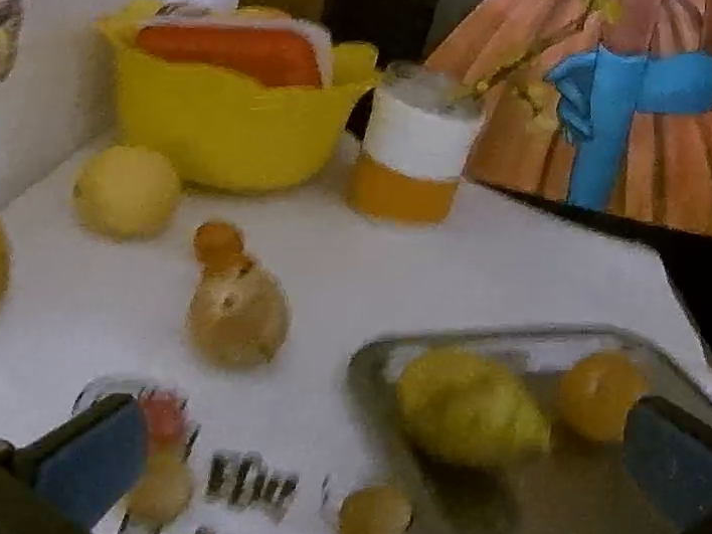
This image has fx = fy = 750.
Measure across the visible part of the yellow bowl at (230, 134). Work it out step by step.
Actual size ≈ 16.2 cm
Opposite edges: (116, 80), (342, 126)
Apparent size = sqrt((342 - 116)^2 + (126 - 80)^2) = 231 px
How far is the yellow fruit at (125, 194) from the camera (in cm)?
43.9
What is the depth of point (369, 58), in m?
0.579
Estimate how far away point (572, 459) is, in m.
0.351
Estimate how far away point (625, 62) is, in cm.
90.7
